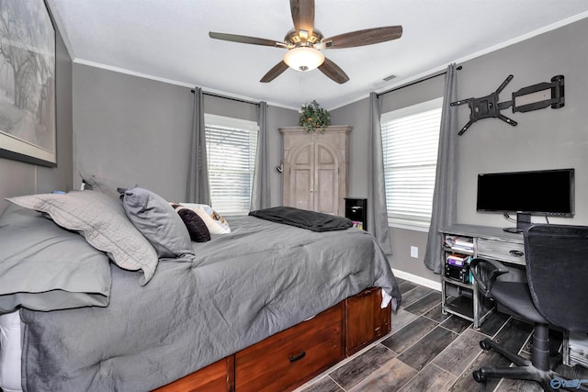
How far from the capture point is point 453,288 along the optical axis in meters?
2.81

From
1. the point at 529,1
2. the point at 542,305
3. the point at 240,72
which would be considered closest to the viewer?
the point at 542,305

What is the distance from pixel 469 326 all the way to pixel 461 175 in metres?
1.55

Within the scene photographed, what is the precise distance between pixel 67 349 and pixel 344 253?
144 centimetres

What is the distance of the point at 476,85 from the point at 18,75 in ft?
12.2

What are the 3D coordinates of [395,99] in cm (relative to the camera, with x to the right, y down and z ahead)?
(141, -134, 342)

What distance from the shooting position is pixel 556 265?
128cm

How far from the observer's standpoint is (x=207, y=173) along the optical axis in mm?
3463

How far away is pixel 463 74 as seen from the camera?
2.77m

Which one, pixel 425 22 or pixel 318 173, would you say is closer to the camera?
pixel 425 22

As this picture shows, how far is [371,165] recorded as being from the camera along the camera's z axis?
3576 mm

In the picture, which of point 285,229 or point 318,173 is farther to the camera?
point 318,173

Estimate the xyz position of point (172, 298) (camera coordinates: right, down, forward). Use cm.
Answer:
(-50, 43, 102)

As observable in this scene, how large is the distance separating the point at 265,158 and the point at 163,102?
160 centimetres

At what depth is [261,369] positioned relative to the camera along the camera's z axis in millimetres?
1332

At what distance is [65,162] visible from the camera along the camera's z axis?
97.3 inches

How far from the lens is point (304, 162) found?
13.4ft

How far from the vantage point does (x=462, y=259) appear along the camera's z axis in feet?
7.57

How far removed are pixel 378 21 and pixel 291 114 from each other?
2.38m

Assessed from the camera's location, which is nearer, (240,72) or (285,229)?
(285,229)

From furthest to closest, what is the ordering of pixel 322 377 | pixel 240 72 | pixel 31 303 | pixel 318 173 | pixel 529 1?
pixel 318 173, pixel 240 72, pixel 529 1, pixel 322 377, pixel 31 303

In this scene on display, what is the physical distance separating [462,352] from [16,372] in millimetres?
2460

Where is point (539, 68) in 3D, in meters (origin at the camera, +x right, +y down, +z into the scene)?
(2.25, -1.17, 2.26)
